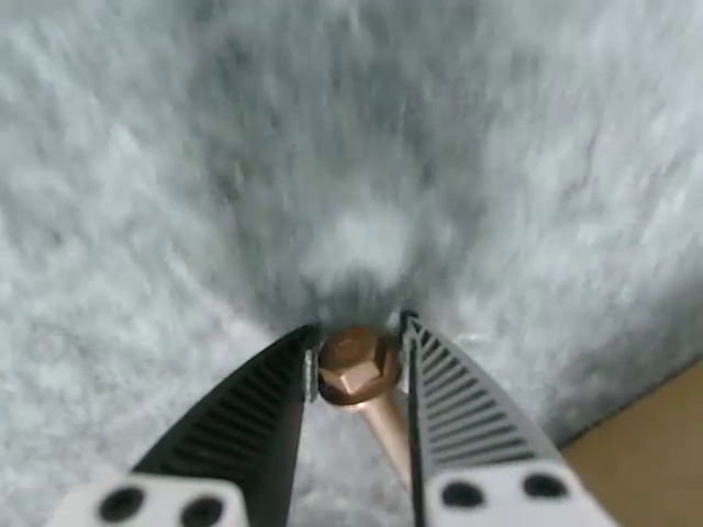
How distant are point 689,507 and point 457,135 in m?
0.112

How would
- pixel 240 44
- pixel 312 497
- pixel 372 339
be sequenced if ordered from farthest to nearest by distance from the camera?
pixel 312 497, pixel 372 339, pixel 240 44

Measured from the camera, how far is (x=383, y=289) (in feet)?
0.397

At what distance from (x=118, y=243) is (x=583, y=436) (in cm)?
14.5

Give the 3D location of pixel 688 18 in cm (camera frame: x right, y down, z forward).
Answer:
(7.4, -5.4, 10.8)

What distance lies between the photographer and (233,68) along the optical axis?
0.096m

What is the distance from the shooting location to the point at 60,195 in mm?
100

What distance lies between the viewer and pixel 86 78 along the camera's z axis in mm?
93

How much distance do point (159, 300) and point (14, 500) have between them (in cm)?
6.8

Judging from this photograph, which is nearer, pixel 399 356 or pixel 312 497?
pixel 399 356

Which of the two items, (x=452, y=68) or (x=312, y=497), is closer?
(x=452, y=68)

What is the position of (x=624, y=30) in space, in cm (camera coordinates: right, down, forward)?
(5.9, -5.0, 10.7)

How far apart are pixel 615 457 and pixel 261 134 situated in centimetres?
13.5

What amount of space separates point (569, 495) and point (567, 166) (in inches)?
2.98

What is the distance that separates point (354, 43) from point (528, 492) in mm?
85

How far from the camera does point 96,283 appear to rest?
0.354ft

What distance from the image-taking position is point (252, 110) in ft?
0.328

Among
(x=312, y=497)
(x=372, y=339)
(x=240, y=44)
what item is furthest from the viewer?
(x=312, y=497)

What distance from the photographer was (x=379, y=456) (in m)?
0.141

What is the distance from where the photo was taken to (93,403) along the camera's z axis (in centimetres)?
11.9

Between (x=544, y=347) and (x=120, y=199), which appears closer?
(x=120, y=199)

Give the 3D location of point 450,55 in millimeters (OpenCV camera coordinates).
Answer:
(20, -43, 103)

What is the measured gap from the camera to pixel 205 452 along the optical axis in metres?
0.082
